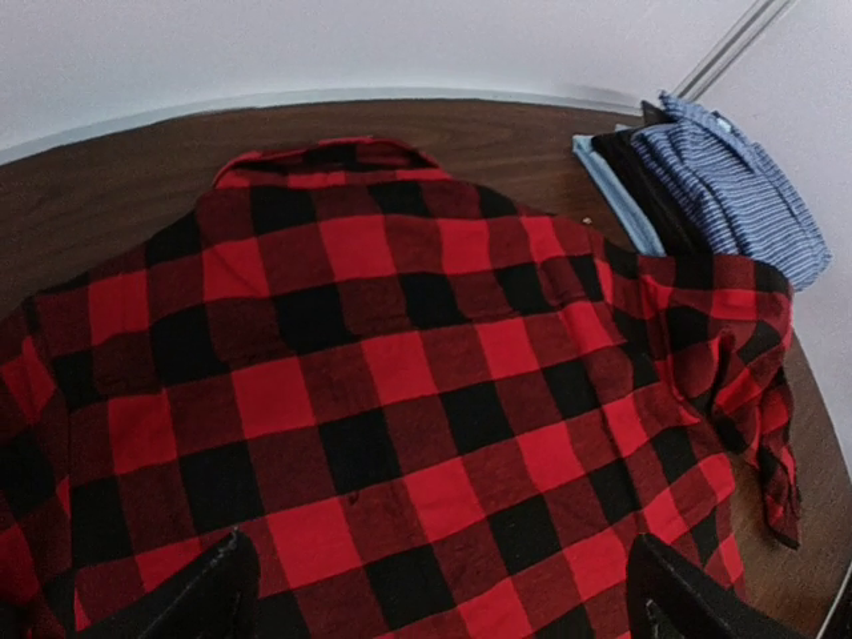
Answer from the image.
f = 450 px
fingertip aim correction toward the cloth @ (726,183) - 26.2 centimeters right / 7.3 centimeters up
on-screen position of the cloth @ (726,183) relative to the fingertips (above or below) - above
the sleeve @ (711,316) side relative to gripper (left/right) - right
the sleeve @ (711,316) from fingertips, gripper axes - 20.3 centimeters right / 2.3 centimeters down / 21.2 centimeters forward
